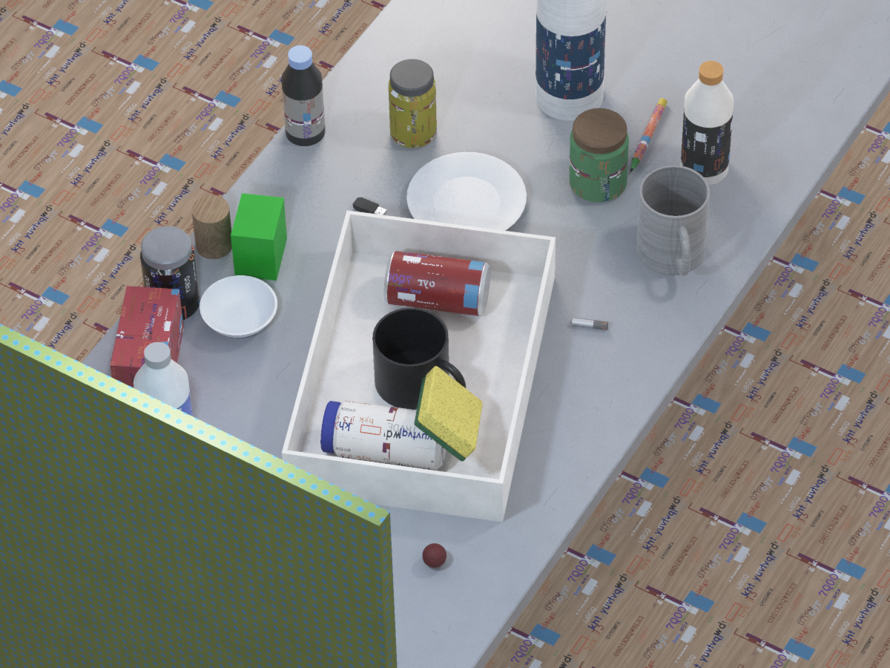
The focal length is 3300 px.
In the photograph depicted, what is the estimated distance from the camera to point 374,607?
3.346 meters

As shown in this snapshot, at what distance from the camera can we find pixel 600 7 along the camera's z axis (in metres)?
4.117

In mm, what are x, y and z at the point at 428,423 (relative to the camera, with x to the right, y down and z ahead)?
(-19, 103, 3798)

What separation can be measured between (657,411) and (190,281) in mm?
586

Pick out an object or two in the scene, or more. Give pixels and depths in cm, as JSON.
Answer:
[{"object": "jar", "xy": [378, 435], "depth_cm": 385.5}, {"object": "sponge", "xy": [449, 413], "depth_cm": 382.4}]

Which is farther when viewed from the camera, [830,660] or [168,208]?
[168,208]

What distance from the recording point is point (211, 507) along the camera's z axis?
3384mm

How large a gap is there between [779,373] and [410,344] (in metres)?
1.082

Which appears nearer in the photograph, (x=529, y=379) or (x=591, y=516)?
(x=529, y=379)

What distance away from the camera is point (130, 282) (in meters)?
5.062

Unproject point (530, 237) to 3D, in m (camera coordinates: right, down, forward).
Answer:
(0.105, -0.117, 4.029)

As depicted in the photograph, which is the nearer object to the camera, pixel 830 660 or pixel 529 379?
pixel 529 379

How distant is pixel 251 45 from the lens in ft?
17.646

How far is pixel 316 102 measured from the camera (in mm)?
4177

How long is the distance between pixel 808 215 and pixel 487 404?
1.307m

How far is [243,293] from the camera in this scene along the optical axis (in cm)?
406.2

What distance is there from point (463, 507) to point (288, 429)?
22.3cm

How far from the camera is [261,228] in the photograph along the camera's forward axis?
4041 millimetres
